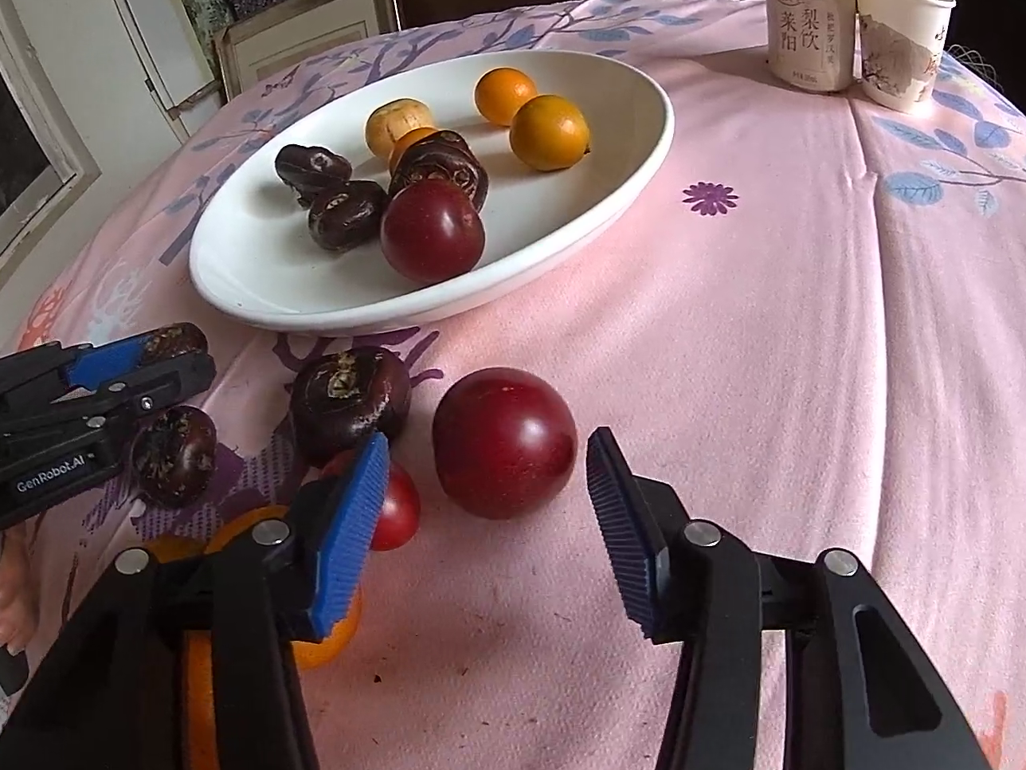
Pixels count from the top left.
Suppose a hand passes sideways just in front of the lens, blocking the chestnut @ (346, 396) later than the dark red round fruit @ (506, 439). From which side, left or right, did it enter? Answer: right
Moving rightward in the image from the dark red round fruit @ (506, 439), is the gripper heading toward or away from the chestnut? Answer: away from
